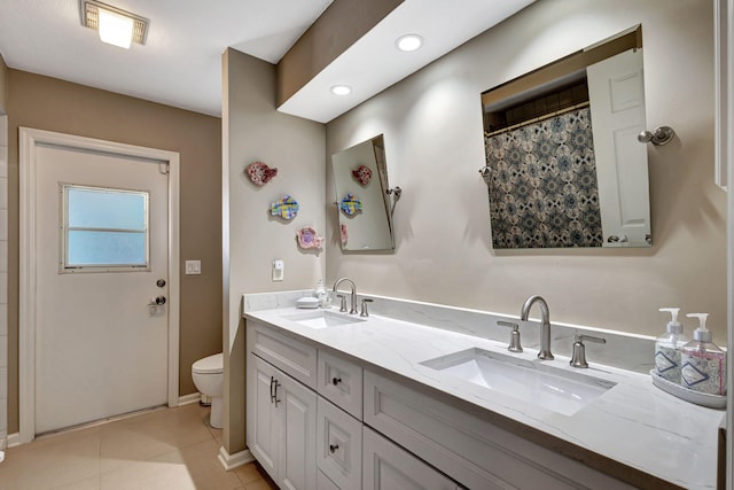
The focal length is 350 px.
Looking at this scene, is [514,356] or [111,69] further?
[111,69]

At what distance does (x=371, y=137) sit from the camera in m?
2.19

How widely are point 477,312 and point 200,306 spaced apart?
7.79 ft

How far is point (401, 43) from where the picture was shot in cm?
162

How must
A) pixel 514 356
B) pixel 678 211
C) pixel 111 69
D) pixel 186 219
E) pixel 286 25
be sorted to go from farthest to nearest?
pixel 186 219 → pixel 111 69 → pixel 286 25 → pixel 514 356 → pixel 678 211

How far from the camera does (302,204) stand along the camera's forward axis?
244 centimetres

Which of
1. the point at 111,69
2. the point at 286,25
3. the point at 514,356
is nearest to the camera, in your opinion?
the point at 514,356

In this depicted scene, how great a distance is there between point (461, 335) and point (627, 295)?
639 millimetres

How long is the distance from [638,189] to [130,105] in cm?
320

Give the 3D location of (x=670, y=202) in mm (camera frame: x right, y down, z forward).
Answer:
(905, -127, 1055)

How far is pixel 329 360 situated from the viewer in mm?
1392

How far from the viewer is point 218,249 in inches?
120

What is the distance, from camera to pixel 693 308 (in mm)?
1007

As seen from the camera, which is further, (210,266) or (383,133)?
(210,266)

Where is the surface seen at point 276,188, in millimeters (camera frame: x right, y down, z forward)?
(-584, -365, 2295)

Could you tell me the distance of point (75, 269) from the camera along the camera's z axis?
2486 millimetres

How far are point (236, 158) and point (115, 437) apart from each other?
2.05 meters

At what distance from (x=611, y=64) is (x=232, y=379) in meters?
2.31

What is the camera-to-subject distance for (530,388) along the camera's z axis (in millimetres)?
1182

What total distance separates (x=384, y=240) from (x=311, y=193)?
2.40 feet

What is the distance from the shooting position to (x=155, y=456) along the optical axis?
216 centimetres

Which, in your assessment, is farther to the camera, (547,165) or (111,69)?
(111,69)

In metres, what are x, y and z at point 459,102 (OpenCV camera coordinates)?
(0.43, -0.67, 1.66)
